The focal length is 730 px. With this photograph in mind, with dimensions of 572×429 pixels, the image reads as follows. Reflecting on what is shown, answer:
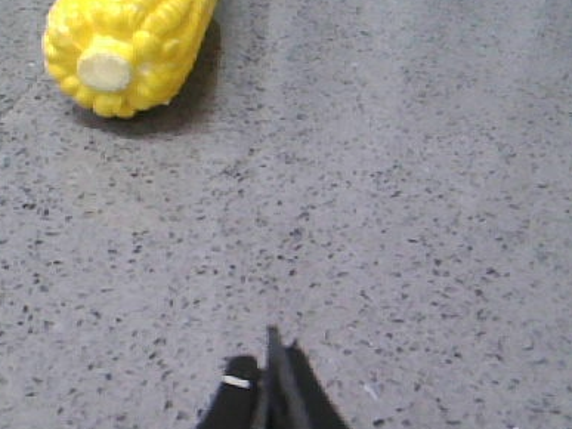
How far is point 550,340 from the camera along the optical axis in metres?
0.191

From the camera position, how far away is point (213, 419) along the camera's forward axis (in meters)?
0.091

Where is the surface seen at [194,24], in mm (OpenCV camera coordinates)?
(-32, -66, 253)

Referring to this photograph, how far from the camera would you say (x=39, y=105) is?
0.856 feet

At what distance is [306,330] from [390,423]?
3.2cm

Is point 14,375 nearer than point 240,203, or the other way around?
point 14,375

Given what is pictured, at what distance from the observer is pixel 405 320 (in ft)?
0.629

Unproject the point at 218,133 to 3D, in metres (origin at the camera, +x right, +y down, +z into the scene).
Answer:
(-0.024, -0.029, 0.257)

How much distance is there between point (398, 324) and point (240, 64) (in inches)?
5.99

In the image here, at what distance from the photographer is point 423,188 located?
0.242 meters

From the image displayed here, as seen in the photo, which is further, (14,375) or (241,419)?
(14,375)

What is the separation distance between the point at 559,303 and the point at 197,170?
0.116 meters

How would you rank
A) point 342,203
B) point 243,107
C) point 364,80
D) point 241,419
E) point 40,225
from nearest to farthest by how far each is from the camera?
point 241,419 → point 40,225 → point 342,203 → point 243,107 → point 364,80

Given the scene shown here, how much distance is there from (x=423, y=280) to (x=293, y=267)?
36 millimetres

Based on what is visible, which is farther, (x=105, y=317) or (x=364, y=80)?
(x=364, y=80)

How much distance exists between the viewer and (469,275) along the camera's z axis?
0.684 ft

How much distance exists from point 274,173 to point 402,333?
2.98 inches

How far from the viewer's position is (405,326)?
19.0 cm

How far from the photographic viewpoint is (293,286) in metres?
0.198

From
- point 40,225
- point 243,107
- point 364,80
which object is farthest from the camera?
point 364,80

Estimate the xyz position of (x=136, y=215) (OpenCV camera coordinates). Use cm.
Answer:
(-4.5, 0.0, 21.6)

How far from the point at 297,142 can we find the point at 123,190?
2.60 inches

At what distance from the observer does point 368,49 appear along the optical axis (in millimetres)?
326
